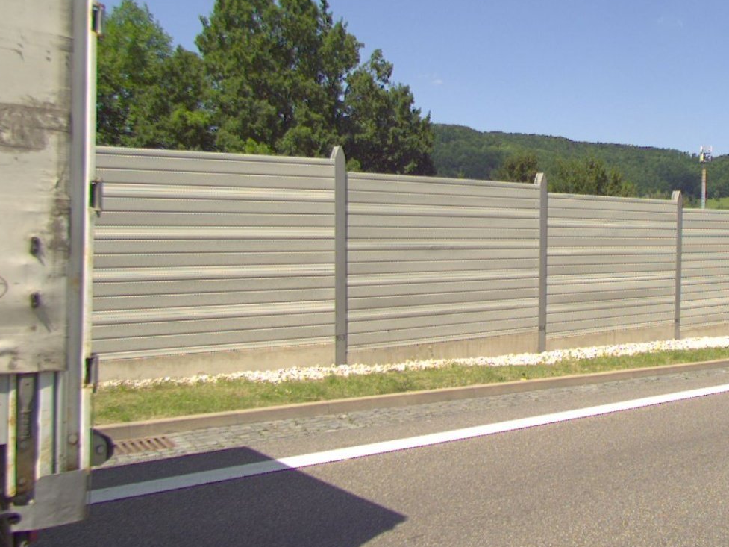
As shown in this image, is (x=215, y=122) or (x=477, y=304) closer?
(x=477, y=304)

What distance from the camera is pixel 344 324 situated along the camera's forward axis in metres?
10.8

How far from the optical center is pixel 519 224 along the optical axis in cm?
1244

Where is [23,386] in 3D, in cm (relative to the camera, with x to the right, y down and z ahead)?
(-386, 125, 925)

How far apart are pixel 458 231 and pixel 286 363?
338 cm

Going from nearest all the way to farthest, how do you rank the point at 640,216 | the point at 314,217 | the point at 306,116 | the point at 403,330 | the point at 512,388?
the point at 512,388 → the point at 314,217 → the point at 403,330 → the point at 640,216 → the point at 306,116

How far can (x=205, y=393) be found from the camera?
8.57m

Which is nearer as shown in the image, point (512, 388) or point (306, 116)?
point (512, 388)

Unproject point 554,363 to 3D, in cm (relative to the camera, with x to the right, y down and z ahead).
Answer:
(292, 134, 1116)

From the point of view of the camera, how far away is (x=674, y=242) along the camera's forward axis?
14.7m

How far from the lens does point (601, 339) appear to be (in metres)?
13.6

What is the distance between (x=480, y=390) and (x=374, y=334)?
2.36m

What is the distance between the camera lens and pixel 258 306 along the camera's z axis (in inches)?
408

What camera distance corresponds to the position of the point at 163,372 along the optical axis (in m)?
9.93

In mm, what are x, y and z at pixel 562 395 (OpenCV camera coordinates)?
(2479, 1475, 9049)

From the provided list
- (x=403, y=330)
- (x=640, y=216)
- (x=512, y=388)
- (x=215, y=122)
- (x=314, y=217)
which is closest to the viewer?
(x=512, y=388)

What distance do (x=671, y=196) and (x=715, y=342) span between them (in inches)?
121

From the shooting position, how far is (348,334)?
35.8ft

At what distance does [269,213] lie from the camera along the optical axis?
33.9ft

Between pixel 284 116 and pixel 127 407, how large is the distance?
3147 centimetres

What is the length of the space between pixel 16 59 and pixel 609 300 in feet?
41.0

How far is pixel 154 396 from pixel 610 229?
8.88m
